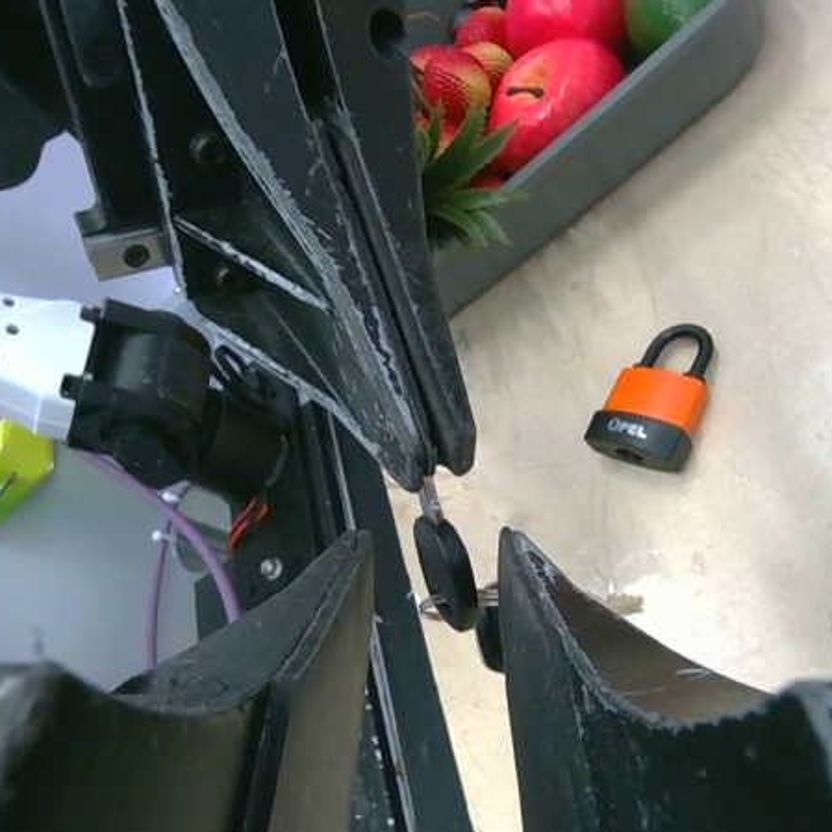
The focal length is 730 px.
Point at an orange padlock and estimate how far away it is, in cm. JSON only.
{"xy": [649, 421], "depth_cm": 32.1}
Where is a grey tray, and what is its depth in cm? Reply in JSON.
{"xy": [703, 63], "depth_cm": 36.0}
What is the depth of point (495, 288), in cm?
44.7
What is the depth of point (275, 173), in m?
0.12
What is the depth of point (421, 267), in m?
0.13
